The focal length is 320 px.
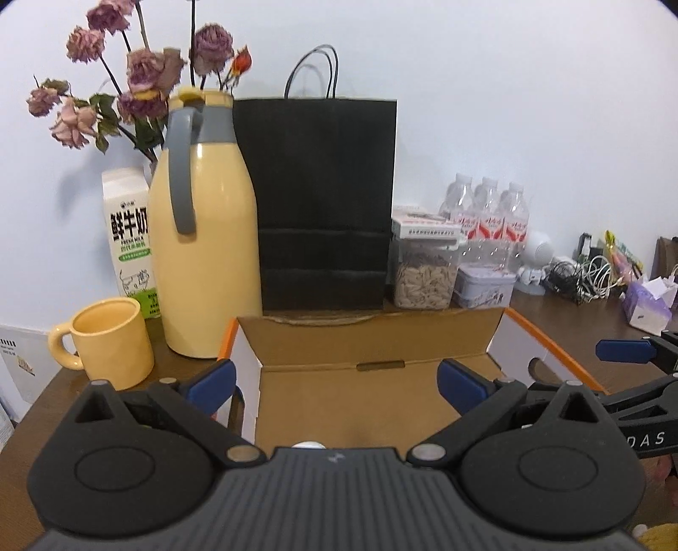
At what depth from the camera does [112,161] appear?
47.9cm

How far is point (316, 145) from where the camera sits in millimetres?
421

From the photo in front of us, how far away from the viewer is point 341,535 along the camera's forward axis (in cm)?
3.8

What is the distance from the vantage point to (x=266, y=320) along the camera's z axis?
12.55 inches

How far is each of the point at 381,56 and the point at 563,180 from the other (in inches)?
19.38

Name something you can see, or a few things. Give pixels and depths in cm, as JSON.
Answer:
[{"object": "yellow mug", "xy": [108, 341], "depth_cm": 25.9}, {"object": "black paper bag", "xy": [321, 203], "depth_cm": 45.0}, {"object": "open cardboard box", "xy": [373, 339], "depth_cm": 34.6}, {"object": "milk carton", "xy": [129, 237], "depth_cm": 37.6}, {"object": "yellow thermos jug", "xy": [203, 237], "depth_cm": 30.4}]

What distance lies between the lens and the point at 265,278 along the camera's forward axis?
0.478 m

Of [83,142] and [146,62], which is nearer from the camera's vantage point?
[146,62]

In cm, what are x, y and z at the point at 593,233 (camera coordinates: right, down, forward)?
(67.6, -13.3, 62.4)

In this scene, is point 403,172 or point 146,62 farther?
point 403,172

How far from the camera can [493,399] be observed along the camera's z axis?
0.270 ft

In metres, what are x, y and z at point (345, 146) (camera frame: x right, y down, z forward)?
(0.012, -0.195, 0.421)

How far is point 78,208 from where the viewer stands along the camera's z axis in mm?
500

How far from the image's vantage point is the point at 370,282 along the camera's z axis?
19.20 inches

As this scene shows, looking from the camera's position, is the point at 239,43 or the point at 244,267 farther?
the point at 239,43

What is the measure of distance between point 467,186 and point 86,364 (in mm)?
647

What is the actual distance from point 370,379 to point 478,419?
27.5cm

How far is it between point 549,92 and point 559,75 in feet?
0.222
